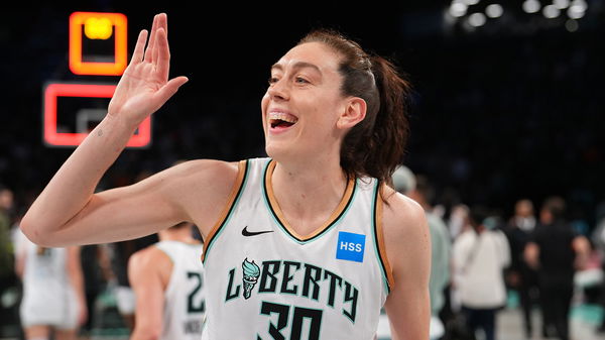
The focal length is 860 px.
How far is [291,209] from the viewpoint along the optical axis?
2.44 m

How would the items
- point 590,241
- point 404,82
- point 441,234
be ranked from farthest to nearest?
point 590,241
point 441,234
point 404,82

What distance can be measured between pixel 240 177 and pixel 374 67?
56cm

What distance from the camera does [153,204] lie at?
235 centimetres

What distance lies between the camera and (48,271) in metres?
7.39

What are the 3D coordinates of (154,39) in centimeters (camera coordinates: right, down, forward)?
(-40, -35, 233)

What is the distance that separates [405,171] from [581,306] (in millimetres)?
9623

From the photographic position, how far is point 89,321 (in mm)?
11086

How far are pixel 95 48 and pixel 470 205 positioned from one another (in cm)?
1066

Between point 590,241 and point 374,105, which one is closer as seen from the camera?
point 374,105

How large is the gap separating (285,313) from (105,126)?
2.21 ft

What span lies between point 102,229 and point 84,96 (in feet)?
19.0

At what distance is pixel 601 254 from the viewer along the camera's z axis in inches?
519

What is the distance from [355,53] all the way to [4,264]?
7.54 meters

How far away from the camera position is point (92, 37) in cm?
765

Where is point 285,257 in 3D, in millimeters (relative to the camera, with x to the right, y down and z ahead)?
(-45, 235, 2312)

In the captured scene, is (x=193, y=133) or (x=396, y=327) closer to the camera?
(x=396, y=327)

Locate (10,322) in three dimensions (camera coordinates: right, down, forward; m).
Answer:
(-3.69, 1.93, 10.92)

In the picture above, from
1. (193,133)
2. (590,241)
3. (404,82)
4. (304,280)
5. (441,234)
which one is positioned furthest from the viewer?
(193,133)

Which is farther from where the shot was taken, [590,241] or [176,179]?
[590,241]

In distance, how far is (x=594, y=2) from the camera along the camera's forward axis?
62.4 feet

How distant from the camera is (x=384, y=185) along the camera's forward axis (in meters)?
2.58

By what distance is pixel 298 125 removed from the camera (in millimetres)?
2352
